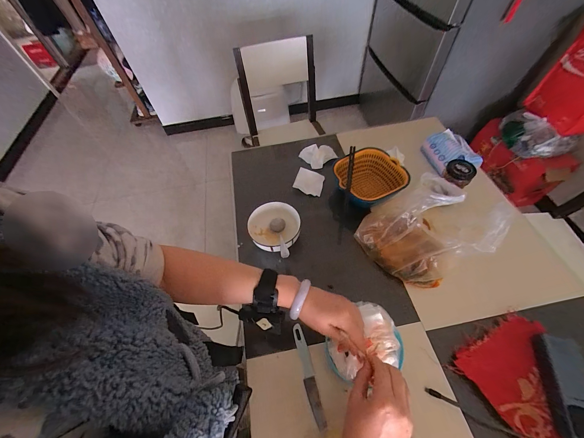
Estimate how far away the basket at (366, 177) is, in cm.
70.8
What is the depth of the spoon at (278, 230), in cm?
57.8
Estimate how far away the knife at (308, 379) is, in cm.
47.9
